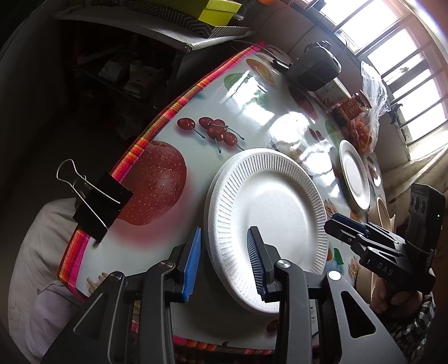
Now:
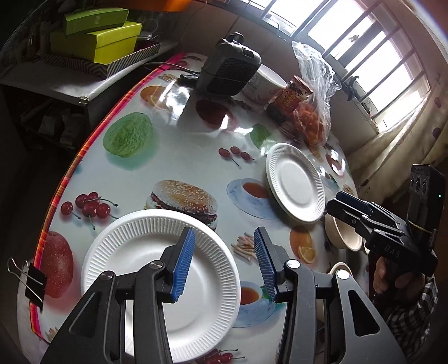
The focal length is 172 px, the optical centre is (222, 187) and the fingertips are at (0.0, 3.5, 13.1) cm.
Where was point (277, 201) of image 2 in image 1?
[346, 183]
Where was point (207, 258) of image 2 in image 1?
[310, 202]
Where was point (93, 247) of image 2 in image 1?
[229, 166]
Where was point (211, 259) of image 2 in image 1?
[311, 201]
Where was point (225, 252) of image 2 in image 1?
[322, 202]
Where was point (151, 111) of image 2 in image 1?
[259, 78]
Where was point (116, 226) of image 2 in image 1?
[253, 153]
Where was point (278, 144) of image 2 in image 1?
[345, 141]
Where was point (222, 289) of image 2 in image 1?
[318, 232]
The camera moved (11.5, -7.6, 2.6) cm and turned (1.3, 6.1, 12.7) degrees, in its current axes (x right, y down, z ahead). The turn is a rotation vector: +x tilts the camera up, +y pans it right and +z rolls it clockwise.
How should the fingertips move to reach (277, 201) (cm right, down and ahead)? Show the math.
In image 1: (346, 183)
Lens distortion: too large to triangulate
Estimated depth ≈ 27.9 cm
Right of the camera ≈ 9.2 cm
Down from the camera ≈ 2.3 cm
Offset = (right, down, depth) − fingertips = (9.2, 2.3, 27.9) − (0.0, 3.5, 13.1) = (9.2, -1.2, 14.8) cm
If I closed now, would that point be between the fingertips? no
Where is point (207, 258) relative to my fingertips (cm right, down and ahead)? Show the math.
In image 1: (310, 202)
Lens distortion: too large to triangulate
Estimated depth ≈ 19.0 cm
Right of the camera ≈ -1.9 cm
Down from the camera ≈ 8.3 cm
Offset = (right, down, depth) − fingertips = (-1.9, 8.3, 19.0) − (0.0, 3.5, 13.1) = (-1.9, 4.8, 5.9) cm
If I closed now, would that point be between the fingertips? no
